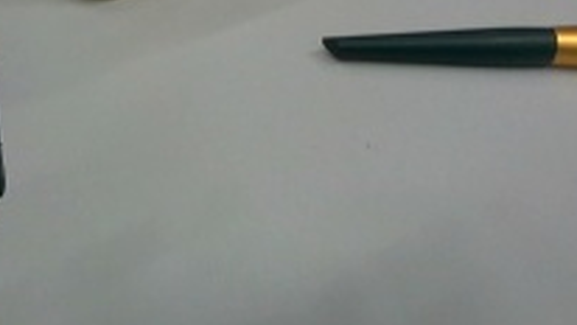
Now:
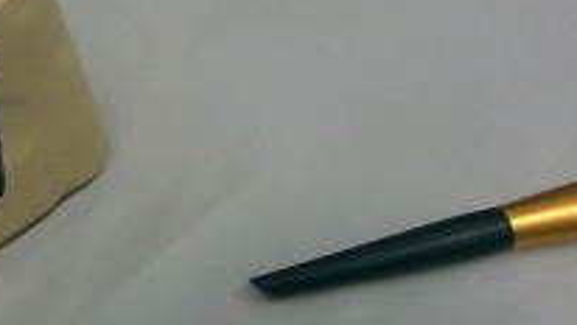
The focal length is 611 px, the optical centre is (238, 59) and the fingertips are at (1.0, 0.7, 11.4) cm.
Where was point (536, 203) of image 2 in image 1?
out of view
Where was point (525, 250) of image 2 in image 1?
[564, 67]
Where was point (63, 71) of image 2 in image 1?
out of view
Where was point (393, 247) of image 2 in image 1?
[449, 38]
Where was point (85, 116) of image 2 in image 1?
out of view
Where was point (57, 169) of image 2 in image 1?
out of view
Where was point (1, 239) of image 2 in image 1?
out of view
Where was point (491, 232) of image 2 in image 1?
[538, 42]
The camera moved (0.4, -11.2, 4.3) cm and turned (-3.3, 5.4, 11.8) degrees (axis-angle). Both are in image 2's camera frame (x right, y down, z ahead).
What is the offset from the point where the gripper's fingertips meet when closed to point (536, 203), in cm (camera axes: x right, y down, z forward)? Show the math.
In image 1: out of view, so can't triangulate
Estimated depth ~ 23.3 cm
Right of the camera = (x - centre x) * depth / focal length = (536 - 238) * 23.3 / 611 = 11.4 cm
Down from the camera = (y - centre y) * depth / focal length = (203 - 59) * 23.3 / 611 = 5.5 cm
Offset = (right, down, depth) - fingertips = (11.4, 5.5, 23.3) - (1.0, 0.7, 11.4) = (10.4, 4.8, 11.9) cm
Between the fingers? no
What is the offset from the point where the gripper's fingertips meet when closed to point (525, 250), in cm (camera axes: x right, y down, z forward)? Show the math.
In image 1: (564, 67)
Lens distortion: small
Corrected for the turn = (564, 67) rotated by (3.3, -5.4, -11.8) degrees = (486, -26)
Disparity in y = -26 - 250 = -276 px
Pixels from centre = -26 - 59 = -85 px
Depth = (focal length * move down - pixels from centre * move ahead) / disparity = (611 * (-11.2) - (-85) * 4.3) / (-276) = (-6843.2 - (-365.5)) / (-276) = -6477.7 / (-276) = 23.5 cm
Right of the camera = (x - centre x) * depth / focal length = (525 - 238) * 23.5 / 611 = 11.0 cm
Down from the camera = (y - centre y) * depth / focal length = (250 - 59) * 23.5 / 611 = 7.3 cm
Offset = (right, down, depth) - fingertips = (11.0, 7.3, 23.5) - (1.0, 0.7, 11.4) = (10.0, 6.6, 12.1) cm
Between the fingers? no
